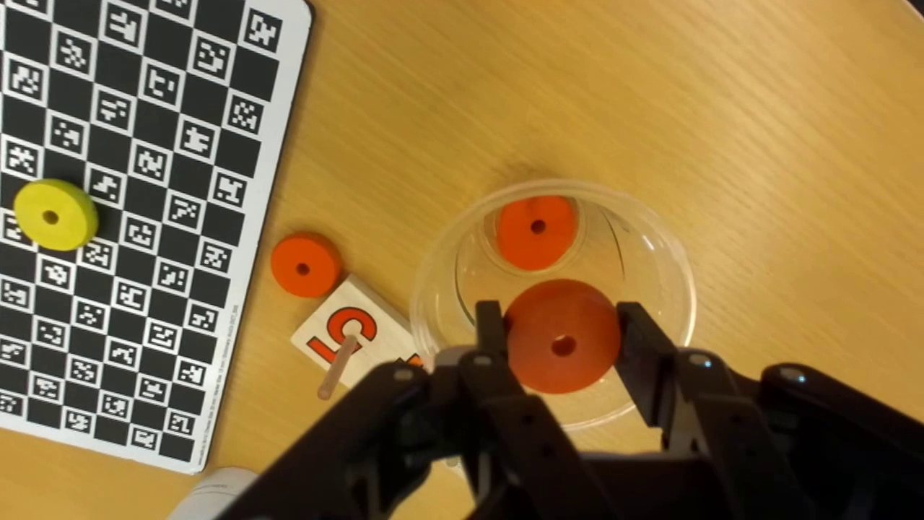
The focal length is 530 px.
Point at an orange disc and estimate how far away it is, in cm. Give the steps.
Position in the image: (306, 257)
Edge pixels: (271, 265), (341, 265)
Size in pixels = 341 − 271 = 70 px
Real size ≈ 3.8 cm
Depth = focal length × real size ÷ size in pixels = 530 × 3.8 ÷ 70 = 28.8 cm
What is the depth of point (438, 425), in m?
0.117
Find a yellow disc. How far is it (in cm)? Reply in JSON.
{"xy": [53, 208], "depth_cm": 26.4}
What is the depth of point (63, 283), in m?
0.291
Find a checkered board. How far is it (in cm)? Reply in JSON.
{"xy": [149, 81], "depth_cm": 25.1}
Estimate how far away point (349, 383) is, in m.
0.310
